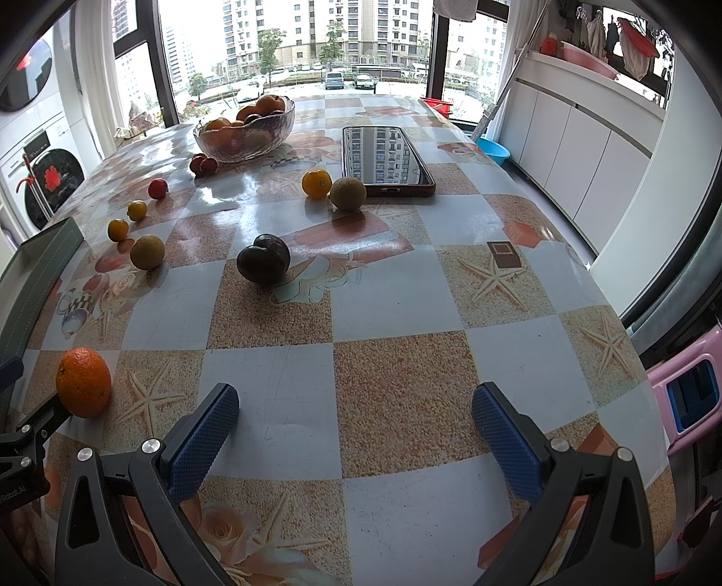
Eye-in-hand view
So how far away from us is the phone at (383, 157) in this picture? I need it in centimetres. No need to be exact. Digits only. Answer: 23
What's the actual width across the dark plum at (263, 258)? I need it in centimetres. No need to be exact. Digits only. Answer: 3
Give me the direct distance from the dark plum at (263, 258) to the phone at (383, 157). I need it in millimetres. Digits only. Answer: 169
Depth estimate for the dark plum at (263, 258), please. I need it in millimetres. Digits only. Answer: 137
